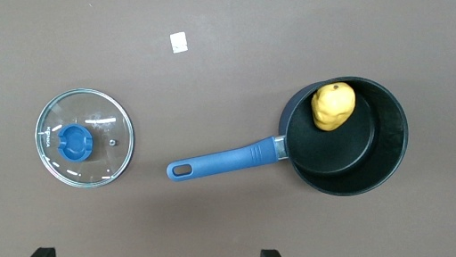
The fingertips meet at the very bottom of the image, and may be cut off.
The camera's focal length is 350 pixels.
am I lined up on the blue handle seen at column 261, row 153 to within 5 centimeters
nope
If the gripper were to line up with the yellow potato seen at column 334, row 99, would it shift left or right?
right
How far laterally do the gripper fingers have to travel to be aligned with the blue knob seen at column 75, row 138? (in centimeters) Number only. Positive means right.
-15.9
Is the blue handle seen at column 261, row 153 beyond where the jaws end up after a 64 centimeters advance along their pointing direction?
nope
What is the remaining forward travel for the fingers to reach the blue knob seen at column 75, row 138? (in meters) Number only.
0.384
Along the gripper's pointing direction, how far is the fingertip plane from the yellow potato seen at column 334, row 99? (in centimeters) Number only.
30.6
